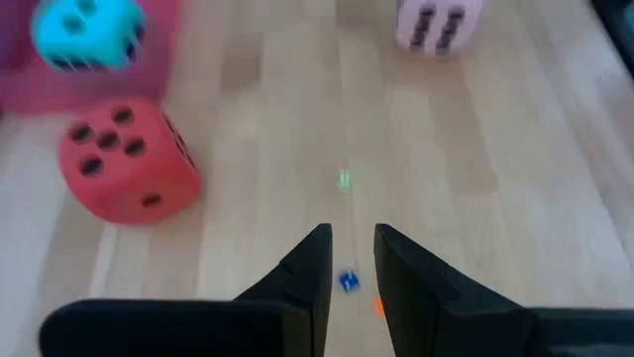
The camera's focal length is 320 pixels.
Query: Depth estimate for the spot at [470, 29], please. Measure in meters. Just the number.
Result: 0.330
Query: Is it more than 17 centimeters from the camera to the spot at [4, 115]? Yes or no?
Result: yes
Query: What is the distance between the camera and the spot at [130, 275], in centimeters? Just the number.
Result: 29.9
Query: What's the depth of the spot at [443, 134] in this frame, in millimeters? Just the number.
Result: 350
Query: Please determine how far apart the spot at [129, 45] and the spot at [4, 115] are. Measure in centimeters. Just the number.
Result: 19.4
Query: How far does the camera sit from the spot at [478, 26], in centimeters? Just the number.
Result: 40.1
